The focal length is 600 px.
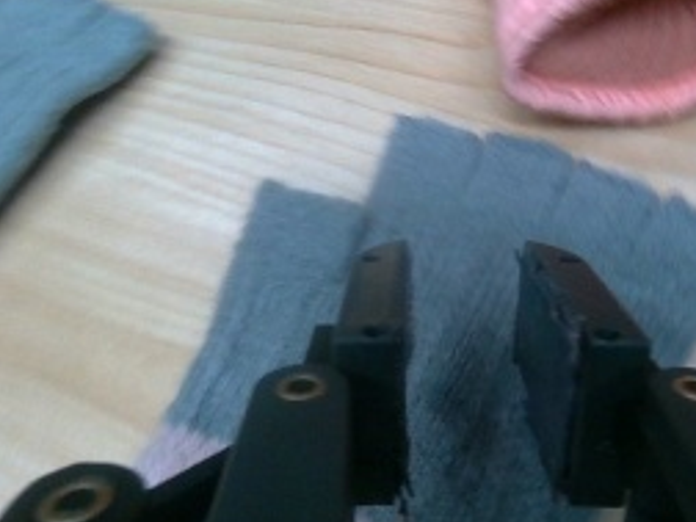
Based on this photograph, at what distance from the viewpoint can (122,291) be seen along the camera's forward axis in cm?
16.7

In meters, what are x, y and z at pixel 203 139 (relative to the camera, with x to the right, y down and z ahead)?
(-0.043, -0.037, 0.187)

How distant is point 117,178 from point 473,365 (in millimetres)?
125

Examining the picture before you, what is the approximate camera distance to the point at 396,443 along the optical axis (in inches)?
2.87

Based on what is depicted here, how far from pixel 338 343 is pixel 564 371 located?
0.03 m

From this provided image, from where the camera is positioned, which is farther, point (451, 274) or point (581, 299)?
point (451, 274)

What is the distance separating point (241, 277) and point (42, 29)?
12.6 centimetres

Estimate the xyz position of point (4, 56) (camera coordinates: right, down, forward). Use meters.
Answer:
(-0.111, -0.067, 0.207)

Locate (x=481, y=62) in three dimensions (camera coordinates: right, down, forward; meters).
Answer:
(0.041, -0.061, 0.181)

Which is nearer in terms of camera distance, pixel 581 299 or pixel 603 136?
pixel 581 299

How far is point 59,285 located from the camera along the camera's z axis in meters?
0.17

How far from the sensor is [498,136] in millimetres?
159

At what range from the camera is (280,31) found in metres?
0.20

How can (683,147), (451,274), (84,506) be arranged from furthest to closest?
1. (683,147)
2. (451,274)
3. (84,506)

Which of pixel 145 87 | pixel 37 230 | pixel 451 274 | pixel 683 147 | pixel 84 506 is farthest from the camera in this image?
pixel 145 87

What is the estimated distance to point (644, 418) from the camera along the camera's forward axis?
0.214 feet

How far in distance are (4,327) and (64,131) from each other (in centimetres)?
6.6

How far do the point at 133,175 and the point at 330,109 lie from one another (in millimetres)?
62

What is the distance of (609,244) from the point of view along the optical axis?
0.446ft

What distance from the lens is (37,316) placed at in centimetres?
16.8

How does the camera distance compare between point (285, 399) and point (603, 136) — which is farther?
point (603, 136)

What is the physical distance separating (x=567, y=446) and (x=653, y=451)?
1.1 centimetres

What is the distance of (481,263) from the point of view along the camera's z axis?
0.436ft
